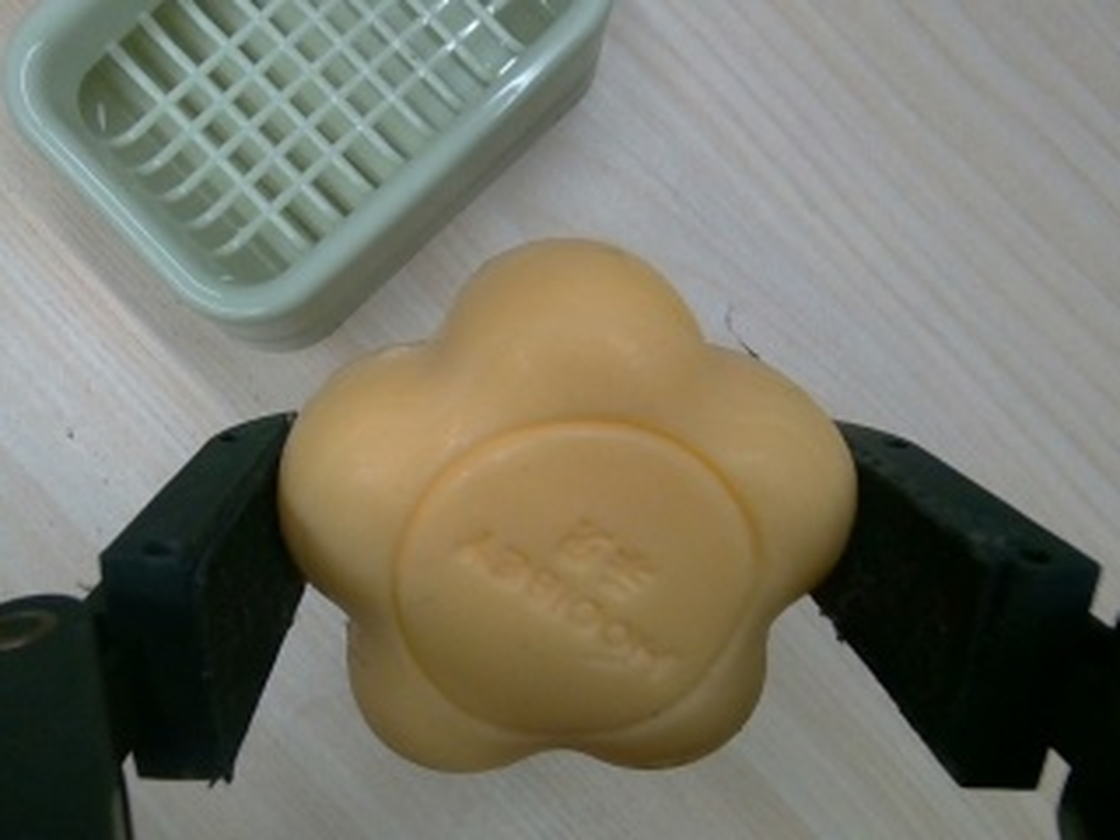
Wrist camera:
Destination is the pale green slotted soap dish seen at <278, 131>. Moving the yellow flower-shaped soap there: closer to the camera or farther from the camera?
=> Farther.
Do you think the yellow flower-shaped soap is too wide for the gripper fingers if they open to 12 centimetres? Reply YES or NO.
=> NO.
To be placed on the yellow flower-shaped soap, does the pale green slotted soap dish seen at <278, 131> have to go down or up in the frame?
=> Down.
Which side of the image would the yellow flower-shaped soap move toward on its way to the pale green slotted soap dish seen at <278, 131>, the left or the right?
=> Left.
